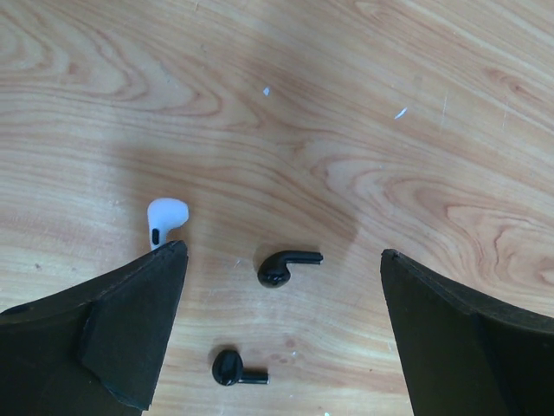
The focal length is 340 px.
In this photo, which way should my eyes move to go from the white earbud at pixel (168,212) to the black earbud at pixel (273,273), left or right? right
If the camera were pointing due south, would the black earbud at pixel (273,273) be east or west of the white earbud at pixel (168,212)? west
